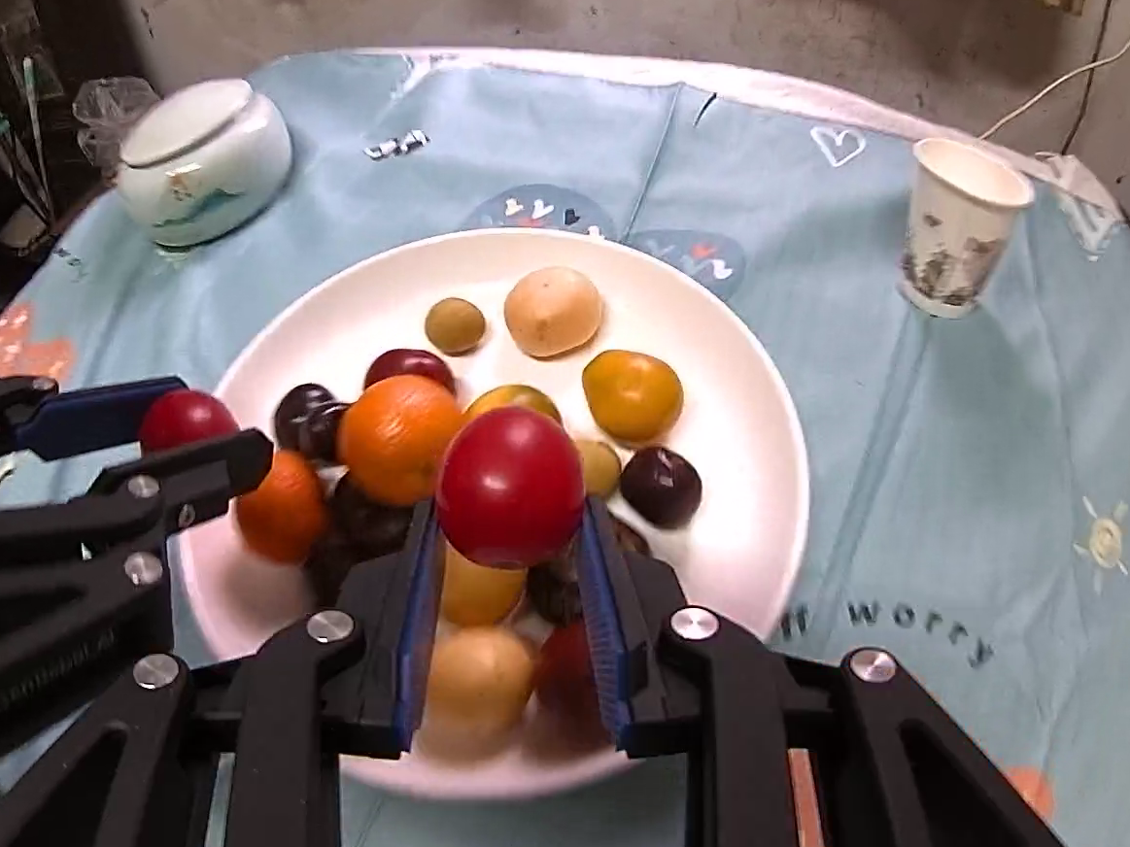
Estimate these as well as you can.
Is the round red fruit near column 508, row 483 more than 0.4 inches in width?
Yes.
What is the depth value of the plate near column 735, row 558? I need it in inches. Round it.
8 inches.
